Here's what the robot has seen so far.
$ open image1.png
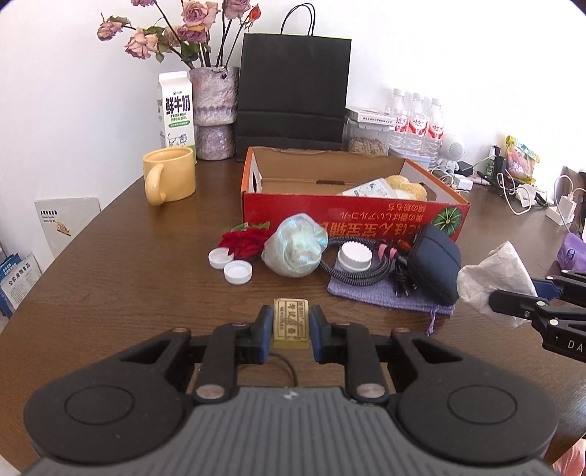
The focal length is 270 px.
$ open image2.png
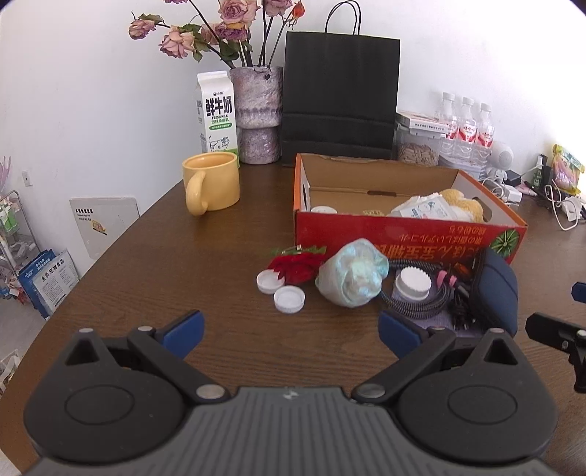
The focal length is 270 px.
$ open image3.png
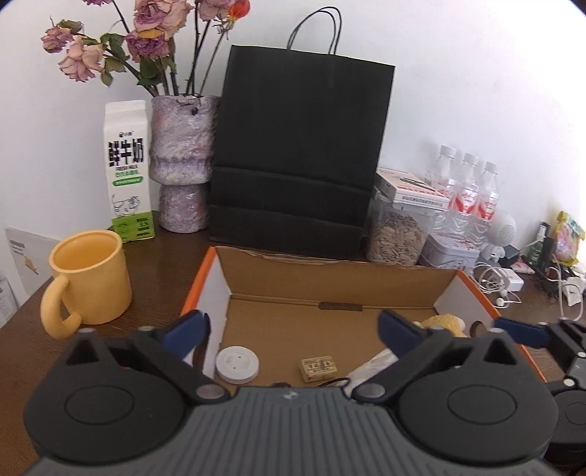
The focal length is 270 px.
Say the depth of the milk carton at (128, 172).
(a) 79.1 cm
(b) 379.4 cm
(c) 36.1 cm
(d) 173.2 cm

c

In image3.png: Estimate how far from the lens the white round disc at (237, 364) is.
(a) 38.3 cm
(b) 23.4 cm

b

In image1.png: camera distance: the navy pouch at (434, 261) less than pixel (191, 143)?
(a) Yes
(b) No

a

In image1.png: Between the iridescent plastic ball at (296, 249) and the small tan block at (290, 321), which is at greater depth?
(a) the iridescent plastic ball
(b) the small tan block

a

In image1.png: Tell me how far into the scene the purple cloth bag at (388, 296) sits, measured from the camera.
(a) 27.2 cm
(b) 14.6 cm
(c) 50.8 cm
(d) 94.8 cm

a

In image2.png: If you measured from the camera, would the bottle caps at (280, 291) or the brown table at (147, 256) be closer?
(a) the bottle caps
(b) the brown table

a

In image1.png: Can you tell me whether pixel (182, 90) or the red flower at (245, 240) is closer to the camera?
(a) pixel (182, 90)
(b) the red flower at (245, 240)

b

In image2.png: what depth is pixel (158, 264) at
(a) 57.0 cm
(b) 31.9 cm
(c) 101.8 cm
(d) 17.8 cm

b

